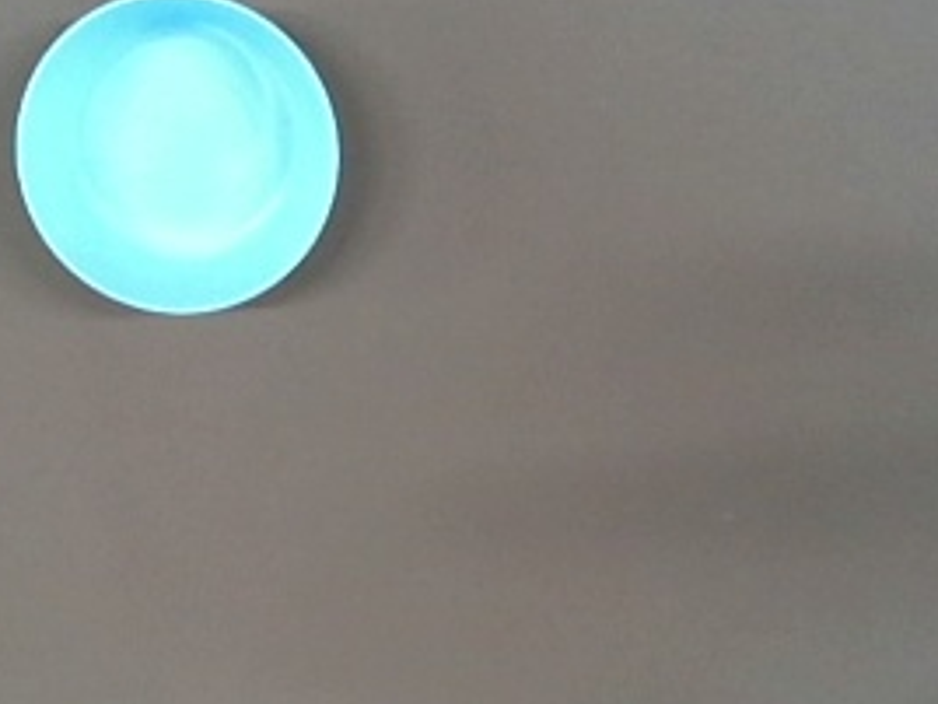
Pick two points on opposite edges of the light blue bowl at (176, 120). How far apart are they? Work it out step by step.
Actual span: about 12.0 cm
Edges: (19, 152), (337, 152)
Span in the image = 337 - 19 = 318 px
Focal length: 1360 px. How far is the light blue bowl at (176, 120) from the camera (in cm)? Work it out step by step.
Distance from the camera = focal length * actual span / span in the image = 1360 * 12.0 / 318 = 51.3 cm
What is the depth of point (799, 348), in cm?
58.3
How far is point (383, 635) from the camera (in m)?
0.62
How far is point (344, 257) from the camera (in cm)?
56.2
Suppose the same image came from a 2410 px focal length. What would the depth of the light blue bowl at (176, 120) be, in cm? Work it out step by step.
Distance from the camera = focal length * actual span / span in the image = 2410 * 12.0 / 318 = 90.9 cm
